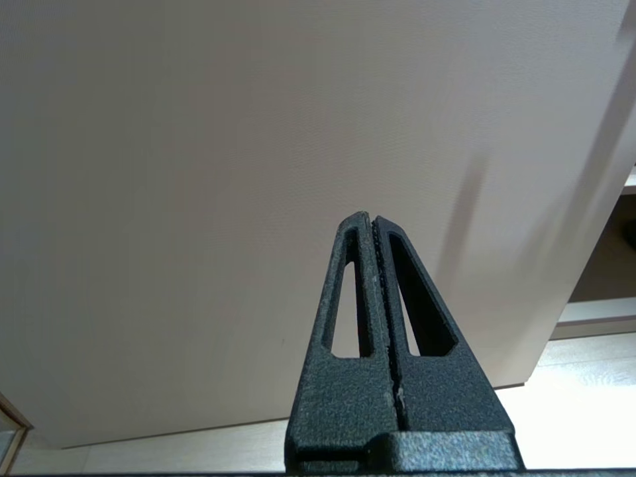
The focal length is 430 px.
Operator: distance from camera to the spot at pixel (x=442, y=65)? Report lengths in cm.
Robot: Around 43.9cm.
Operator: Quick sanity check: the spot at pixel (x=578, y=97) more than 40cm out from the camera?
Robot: yes
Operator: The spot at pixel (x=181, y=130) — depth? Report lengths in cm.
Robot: Roughly 44.7cm.
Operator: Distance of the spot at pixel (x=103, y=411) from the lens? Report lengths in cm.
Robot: Close to 74.2cm.
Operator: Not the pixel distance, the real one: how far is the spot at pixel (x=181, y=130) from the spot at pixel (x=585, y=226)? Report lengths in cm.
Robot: That's roughly 56.6cm.
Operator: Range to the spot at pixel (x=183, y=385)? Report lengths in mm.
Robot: That's 721mm.
